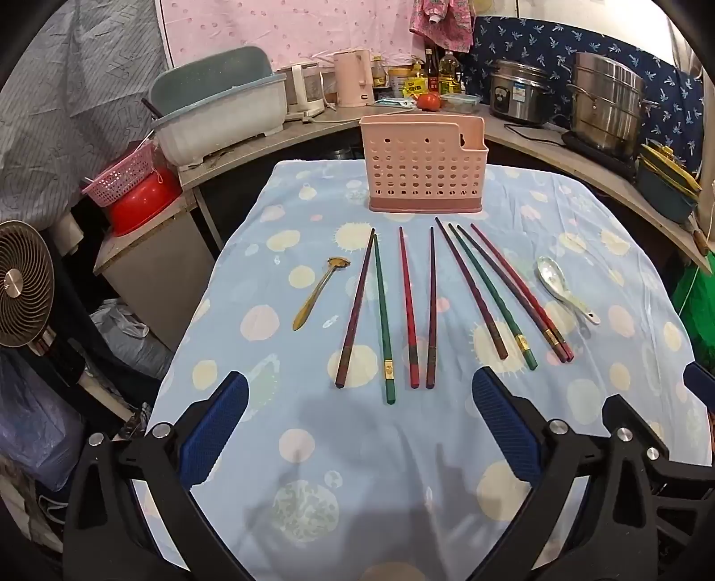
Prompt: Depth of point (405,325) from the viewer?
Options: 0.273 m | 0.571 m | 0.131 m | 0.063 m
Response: 0.273 m

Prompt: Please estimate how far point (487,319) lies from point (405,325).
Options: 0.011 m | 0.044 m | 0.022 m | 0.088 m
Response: 0.088 m

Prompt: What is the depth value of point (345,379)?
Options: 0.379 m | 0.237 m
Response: 0.237 m

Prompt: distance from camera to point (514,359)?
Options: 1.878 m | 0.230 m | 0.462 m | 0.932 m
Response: 0.230 m

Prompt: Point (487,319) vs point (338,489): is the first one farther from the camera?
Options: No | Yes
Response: Yes

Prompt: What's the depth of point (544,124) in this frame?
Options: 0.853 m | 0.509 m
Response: 0.853 m

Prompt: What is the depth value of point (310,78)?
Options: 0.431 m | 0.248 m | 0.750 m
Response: 0.750 m

